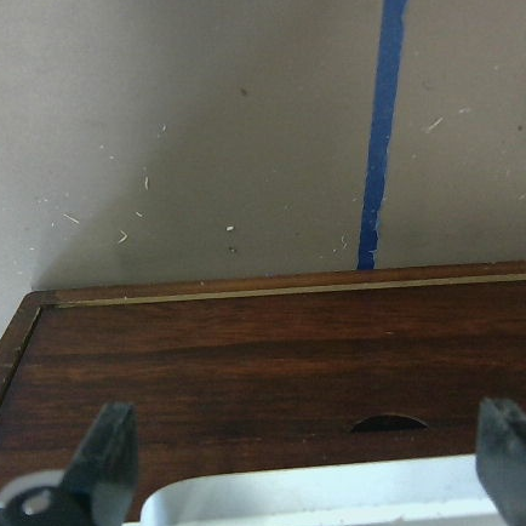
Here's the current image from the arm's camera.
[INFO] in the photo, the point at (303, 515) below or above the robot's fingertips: Below.
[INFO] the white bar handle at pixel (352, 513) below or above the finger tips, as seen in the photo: Below.
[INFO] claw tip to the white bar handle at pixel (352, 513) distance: 2.8 in.
